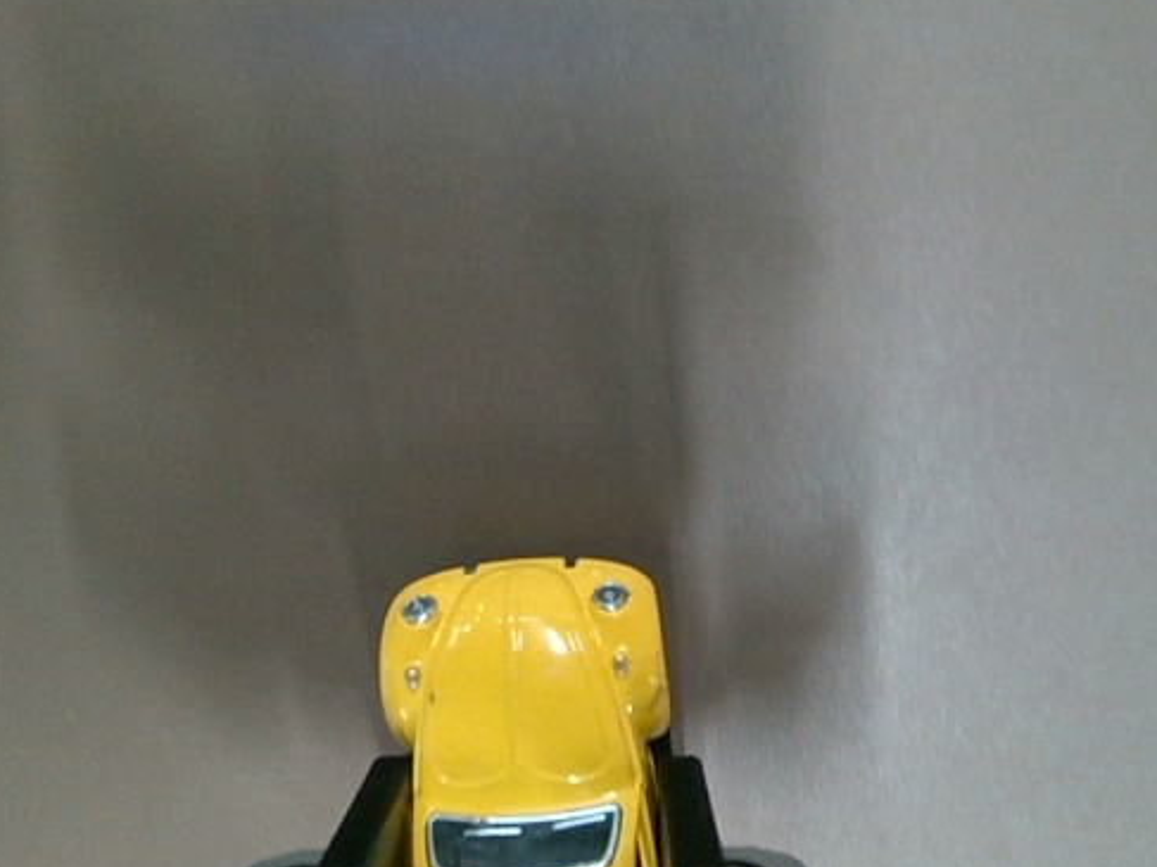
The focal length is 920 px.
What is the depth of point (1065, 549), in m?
0.153
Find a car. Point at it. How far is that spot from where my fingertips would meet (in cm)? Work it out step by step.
Where the fingertips would meet: at (539, 799), depth ≈ 16.4 cm
Car: at (523, 668), depth ≈ 13.3 cm
Forward = object depth − fingertip depth = 13.3 − 16.4 = -3.1 cm
Right of the fingertips ≈ 0.0 cm
Down from the fingertips ≈ -3.0 cm
Total distance = √(forward² + right² + down²) = √((-3.1)² + 0.0² + (-3.0)²) = 4.3 cm
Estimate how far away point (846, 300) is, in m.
0.150
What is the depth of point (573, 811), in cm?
12.9
